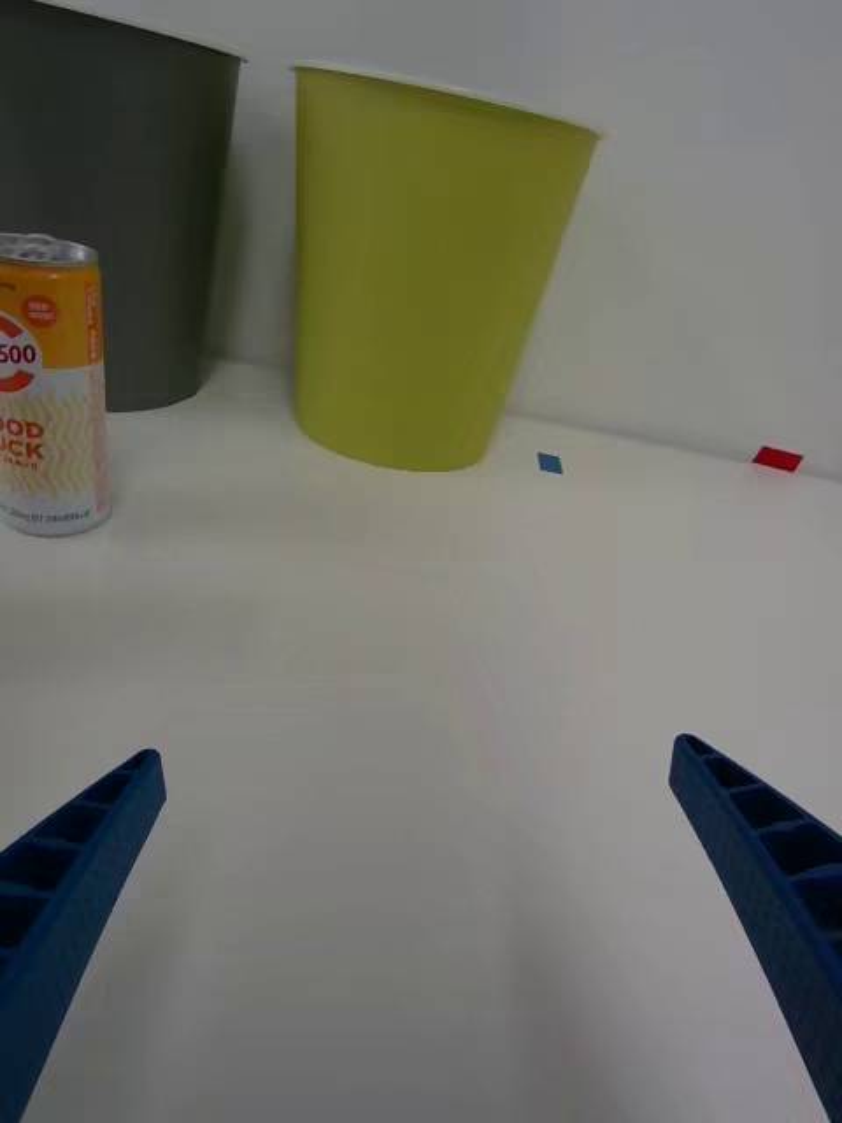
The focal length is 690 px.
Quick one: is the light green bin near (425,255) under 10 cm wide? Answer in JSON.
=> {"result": false}
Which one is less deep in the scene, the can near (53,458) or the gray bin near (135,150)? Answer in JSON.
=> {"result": "can"}
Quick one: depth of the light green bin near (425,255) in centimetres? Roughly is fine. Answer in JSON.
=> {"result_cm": 41}
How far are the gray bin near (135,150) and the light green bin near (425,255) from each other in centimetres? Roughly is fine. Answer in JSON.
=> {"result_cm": 18}
